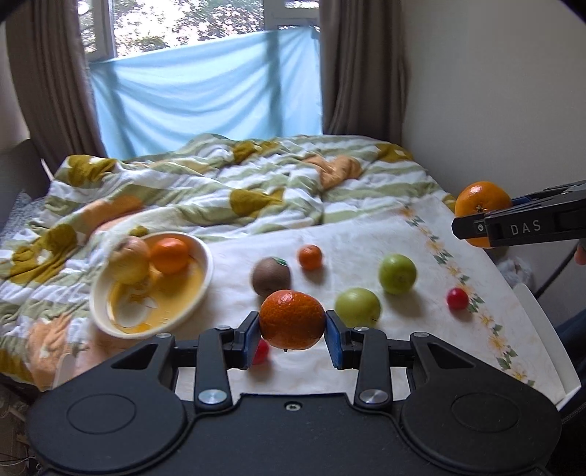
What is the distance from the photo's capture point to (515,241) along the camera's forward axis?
0.130 m

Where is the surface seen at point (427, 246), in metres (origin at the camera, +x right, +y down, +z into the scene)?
(0.221, -0.016, 0.409)

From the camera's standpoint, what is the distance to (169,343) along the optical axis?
89mm

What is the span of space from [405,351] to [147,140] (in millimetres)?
1669

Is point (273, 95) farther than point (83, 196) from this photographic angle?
Yes

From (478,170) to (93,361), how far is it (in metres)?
1.211

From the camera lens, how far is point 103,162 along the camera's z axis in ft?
2.773

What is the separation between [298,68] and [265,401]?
159.2cm

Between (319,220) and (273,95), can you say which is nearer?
(319,220)

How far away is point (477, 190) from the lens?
0.192m

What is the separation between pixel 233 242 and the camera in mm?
438

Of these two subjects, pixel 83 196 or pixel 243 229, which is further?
pixel 83 196

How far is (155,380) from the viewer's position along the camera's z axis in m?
0.064

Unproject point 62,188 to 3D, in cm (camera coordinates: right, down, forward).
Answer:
(-93.5, -27.5, 78.7)

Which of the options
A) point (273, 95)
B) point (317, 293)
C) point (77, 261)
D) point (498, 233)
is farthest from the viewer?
point (273, 95)

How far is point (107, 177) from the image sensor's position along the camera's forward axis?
2.693 ft

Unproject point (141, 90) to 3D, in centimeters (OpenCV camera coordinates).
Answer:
(-82.7, -90.7, 111.9)

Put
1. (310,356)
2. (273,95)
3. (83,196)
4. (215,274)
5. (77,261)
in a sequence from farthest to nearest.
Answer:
(273,95) → (83,196) → (77,261) → (215,274) → (310,356)

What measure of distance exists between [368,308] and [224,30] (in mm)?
1521

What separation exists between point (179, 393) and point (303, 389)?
13.5cm

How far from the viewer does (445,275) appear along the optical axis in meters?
0.363

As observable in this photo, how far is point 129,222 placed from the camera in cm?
72.6

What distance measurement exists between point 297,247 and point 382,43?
1.307 metres
